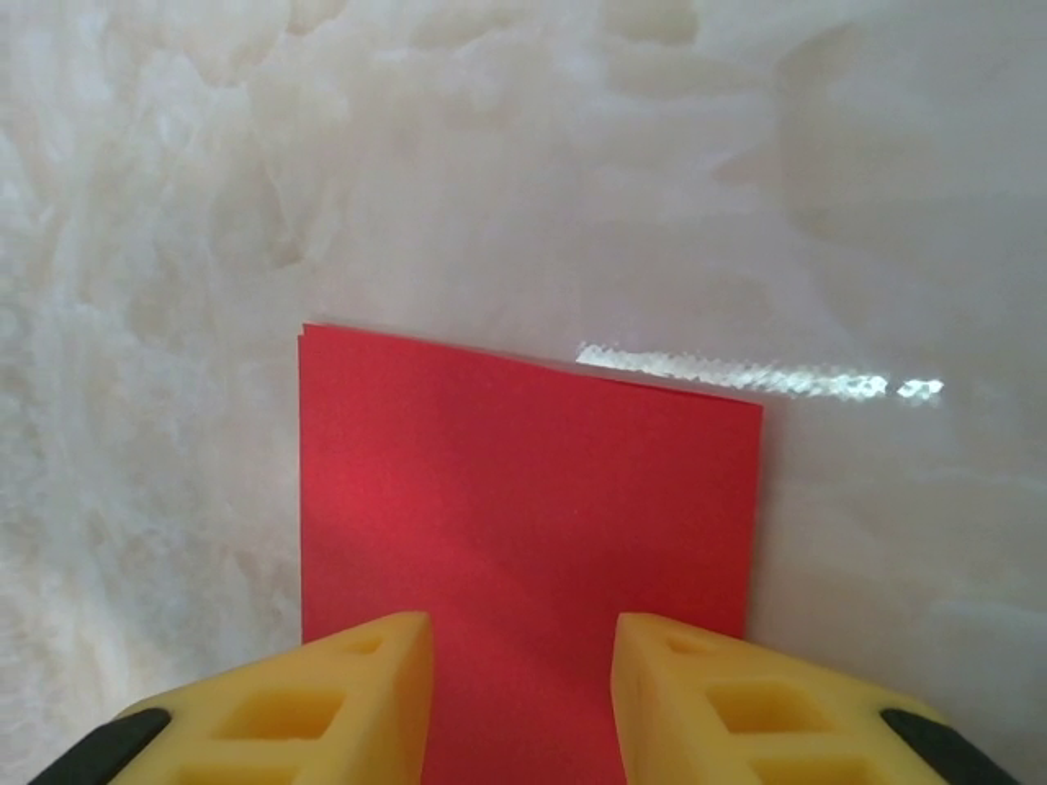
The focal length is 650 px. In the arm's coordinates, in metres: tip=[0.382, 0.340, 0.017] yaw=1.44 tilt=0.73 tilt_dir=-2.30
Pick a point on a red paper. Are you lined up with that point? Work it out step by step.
Red paper: at (525, 502)
Going straight down, the gripper lands at: (555, 625)
Offset right in the picture ≈ -0.004 m
Offset up in the picture ≈ 0.019 m
Picture right, in the arm's axes = (cos(yaw), sin(yaw)) = (cos(1.44), sin(1.44)) = (0.130, 0.991)
Picture up, in the arm's axes = (-sin(yaw), cos(yaw)) = (-0.991, 0.130)
Move = offset right × picture right + offset up × picture up = -0.004 × (0.130, 0.991) + 0.019 × (-0.991, 0.130) = (-0.019, -0.001) m
Goal = tip + move = (0.382, 0.340) + (-0.019, -0.001) = (0.363, 0.339) m
Distance to move = √((-0.019)² + (-0.001)²) = 0.019 m
Lined up (within 0.02 m)? 0.019 < 0.02, so yes
